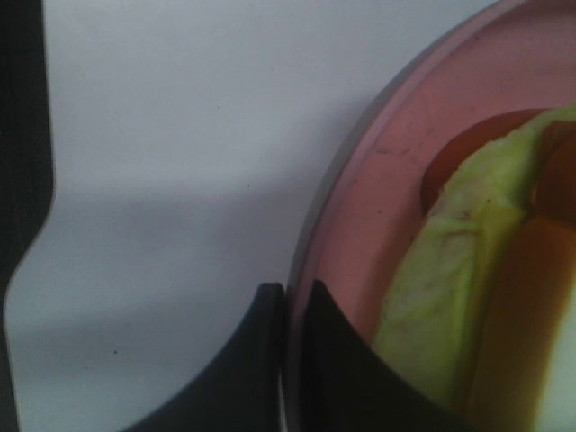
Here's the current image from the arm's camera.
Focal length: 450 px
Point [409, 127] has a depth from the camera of 0.125m.
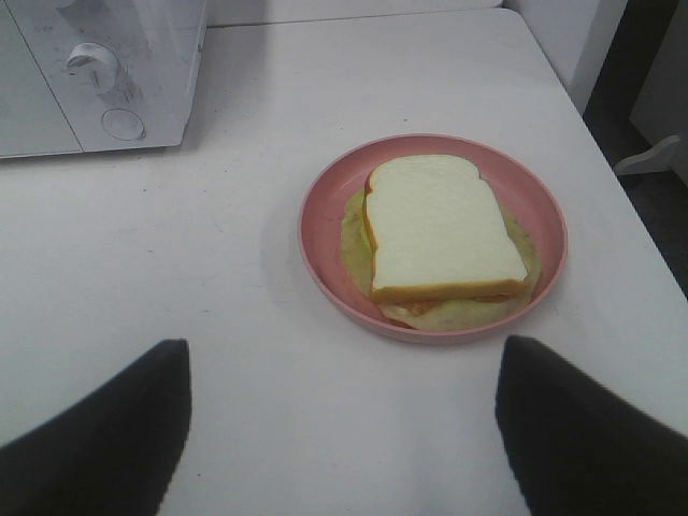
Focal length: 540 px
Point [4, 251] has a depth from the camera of 0.461m.
